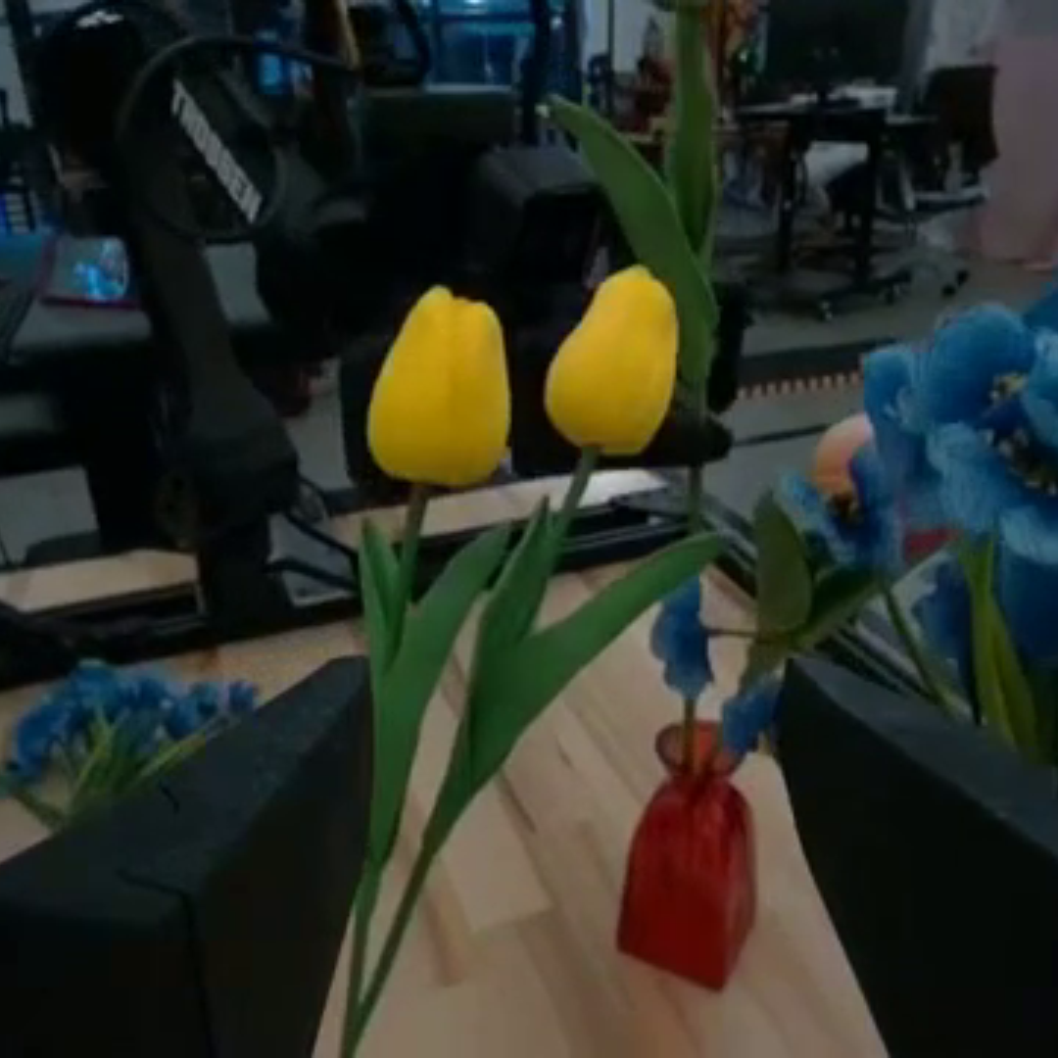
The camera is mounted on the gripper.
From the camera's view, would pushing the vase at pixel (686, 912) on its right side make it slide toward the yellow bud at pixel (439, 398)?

yes

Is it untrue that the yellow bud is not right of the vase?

no

